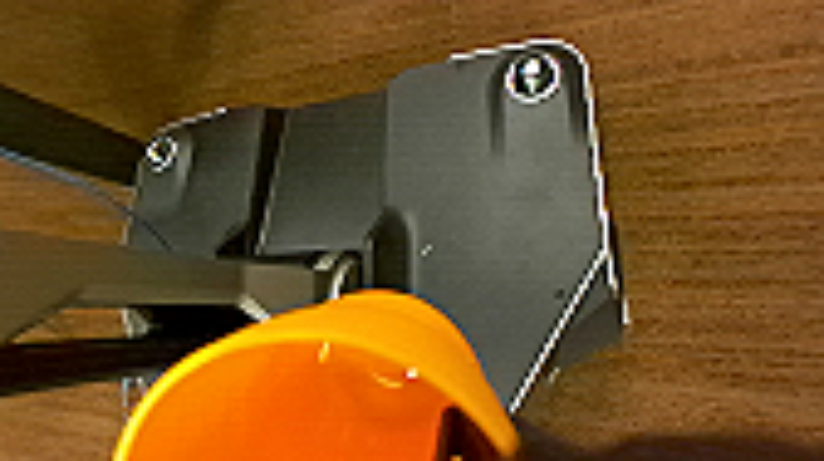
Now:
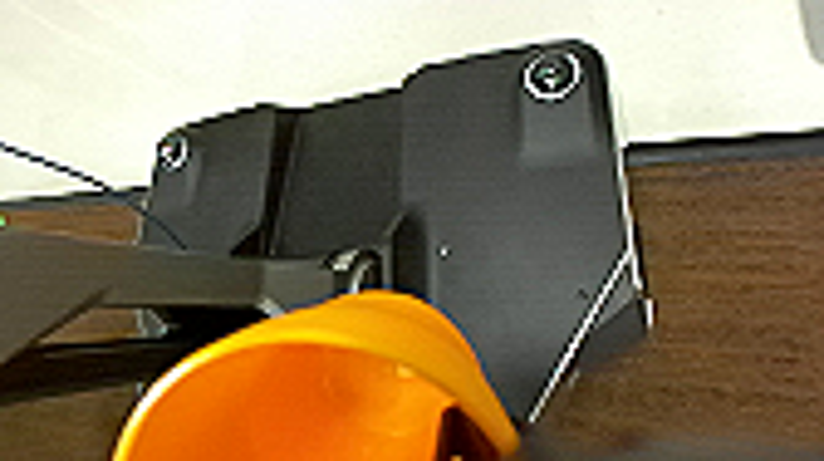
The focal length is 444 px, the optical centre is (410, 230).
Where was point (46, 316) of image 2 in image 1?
[19, 315]
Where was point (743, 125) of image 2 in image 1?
hidden
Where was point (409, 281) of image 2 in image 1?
[389, 281]
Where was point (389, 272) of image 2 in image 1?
[370, 271]
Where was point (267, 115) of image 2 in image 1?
[255, 115]
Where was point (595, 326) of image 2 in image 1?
[571, 325]
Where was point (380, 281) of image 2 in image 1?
[360, 281]
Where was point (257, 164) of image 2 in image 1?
[243, 164]
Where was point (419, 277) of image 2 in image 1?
[399, 276]
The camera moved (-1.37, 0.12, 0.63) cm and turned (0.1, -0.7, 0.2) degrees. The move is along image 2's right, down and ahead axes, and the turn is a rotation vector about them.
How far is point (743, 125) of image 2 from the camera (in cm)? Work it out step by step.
Match in image 1: hidden, so can't triangulate
Estimated depth: about 65.0 cm
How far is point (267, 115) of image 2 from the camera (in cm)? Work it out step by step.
Match in image 1: (255, 115)
Lens distortion: small
Without the rotation = (255, 115) rotated by (-0.1, 0.7, -0.2) degrees = (261, 117)
Parallax in x = 261 - 267 = -6 px, too small to triangulate
Estimated depth: about 61.1 cm
